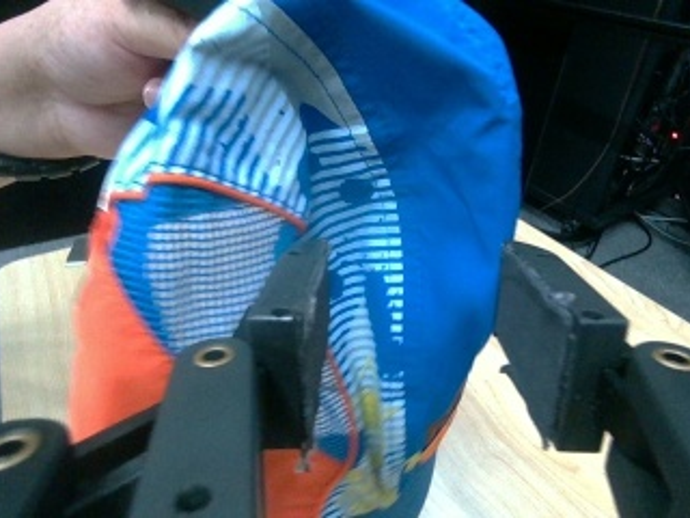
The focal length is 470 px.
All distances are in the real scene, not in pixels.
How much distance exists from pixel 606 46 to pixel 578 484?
1.305 metres

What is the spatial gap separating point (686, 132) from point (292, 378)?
2.074m

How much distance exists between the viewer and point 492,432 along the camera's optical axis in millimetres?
368

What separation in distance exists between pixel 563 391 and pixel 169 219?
0.297 ft

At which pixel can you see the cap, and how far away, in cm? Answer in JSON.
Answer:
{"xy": [387, 141], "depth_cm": 13.1}

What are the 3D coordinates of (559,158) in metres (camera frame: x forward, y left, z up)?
(1.522, -0.715, 0.334)

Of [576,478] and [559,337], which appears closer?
[559,337]

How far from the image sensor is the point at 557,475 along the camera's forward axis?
0.339 meters

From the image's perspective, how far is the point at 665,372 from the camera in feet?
0.195

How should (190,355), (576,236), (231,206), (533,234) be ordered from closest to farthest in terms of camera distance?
1. (190,355)
2. (231,206)
3. (533,234)
4. (576,236)

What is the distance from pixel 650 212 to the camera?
185.9cm

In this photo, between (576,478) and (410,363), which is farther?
(576,478)

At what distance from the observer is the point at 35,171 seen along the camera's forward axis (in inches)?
8.92

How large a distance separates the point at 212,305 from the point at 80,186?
1248 mm

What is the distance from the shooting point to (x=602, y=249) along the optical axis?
1.682 meters

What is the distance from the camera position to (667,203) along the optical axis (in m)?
1.865

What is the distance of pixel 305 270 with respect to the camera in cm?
8.5

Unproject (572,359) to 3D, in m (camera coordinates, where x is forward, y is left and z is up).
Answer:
(0.070, -0.035, -0.015)
